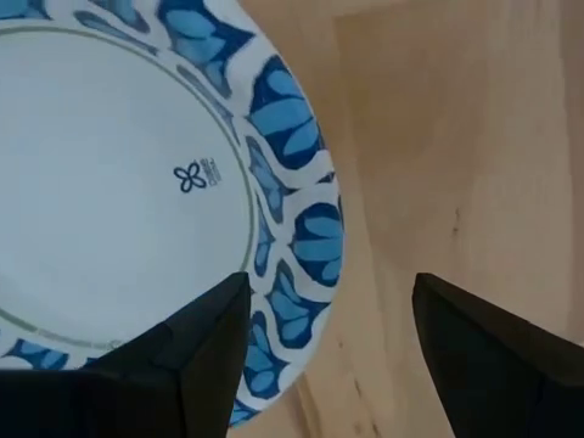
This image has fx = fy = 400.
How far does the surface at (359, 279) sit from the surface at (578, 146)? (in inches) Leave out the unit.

3.7

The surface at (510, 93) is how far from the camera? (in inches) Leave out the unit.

5.3

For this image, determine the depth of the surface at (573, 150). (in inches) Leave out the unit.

5.5

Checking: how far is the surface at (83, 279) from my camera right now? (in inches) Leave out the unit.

6.0

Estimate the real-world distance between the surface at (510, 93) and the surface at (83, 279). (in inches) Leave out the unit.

6.7

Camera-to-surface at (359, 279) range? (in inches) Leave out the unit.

6.6

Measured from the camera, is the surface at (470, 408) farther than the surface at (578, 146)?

no

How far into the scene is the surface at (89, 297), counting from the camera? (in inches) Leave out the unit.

6.1

